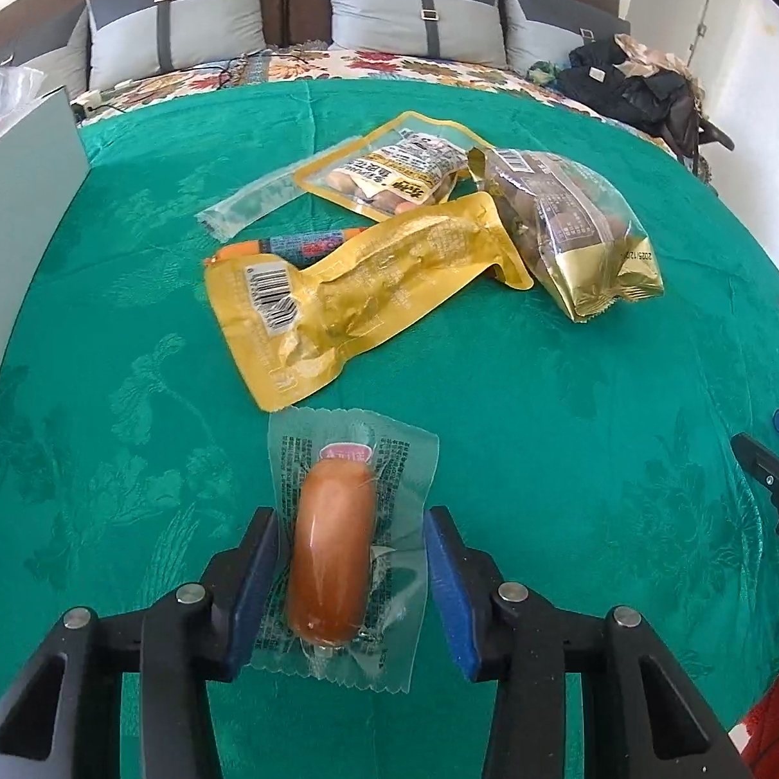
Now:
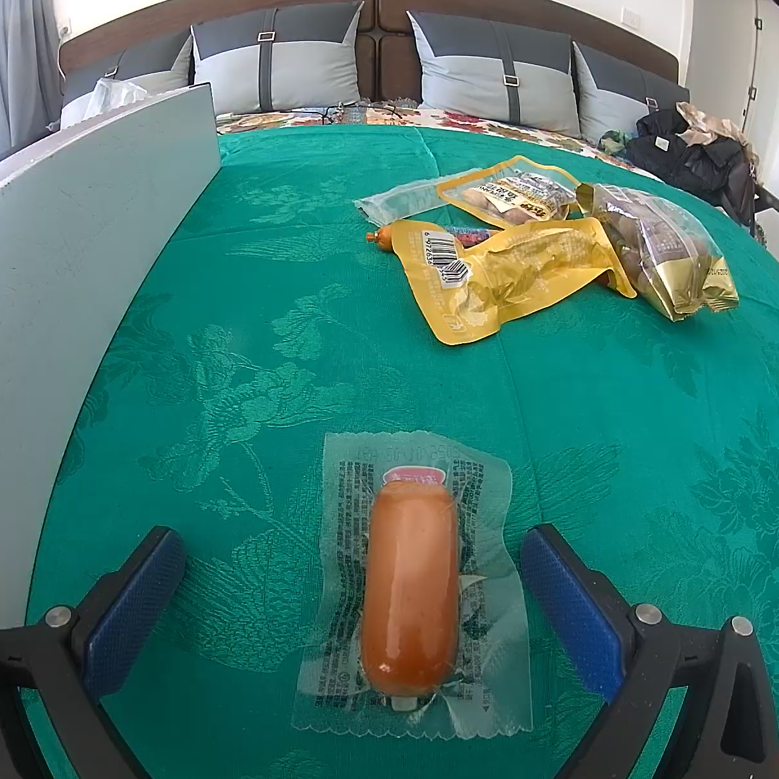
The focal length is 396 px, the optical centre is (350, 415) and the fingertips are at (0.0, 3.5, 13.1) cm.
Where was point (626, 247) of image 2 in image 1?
[523, 225]
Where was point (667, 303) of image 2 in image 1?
[568, 301]
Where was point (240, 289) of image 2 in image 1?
[84, 354]
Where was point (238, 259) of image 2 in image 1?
[86, 309]
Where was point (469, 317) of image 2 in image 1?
[301, 366]
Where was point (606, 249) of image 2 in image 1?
[494, 233]
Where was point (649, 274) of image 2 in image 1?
[548, 263]
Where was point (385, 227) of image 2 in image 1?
[226, 245]
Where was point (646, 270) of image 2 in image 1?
[545, 257]
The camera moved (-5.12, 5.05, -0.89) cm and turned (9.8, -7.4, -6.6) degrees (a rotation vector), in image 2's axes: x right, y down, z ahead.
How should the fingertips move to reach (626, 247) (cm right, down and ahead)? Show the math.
In image 1: (523, 225)
Lens distortion: too large to triangulate
Depth ≈ 18.8 cm
Right of the camera ≈ 17.4 cm
Down from the camera ≈ -10.7 cm
Offset = (right, down, depth) − fingertips = (17.4, -10.7, 18.8) − (0.0, 3.5, 13.1) = (17.4, -14.2, 5.7) cm
Between the fingers? no
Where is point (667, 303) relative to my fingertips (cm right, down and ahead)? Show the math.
In image 1: (568, 301)
Lens distortion: too large to triangulate
Depth ≈ 16.7 cm
Right of the camera ≈ 18.3 cm
Down from the camera ≈ -6.5 cm
Offset = (right, down, depth) − fingertips = (18.3, -6.5, 16.7) − (0.0, 3.5, 13.1) = (18.3, -10.0, 3.6) cm
Between the fingers? no
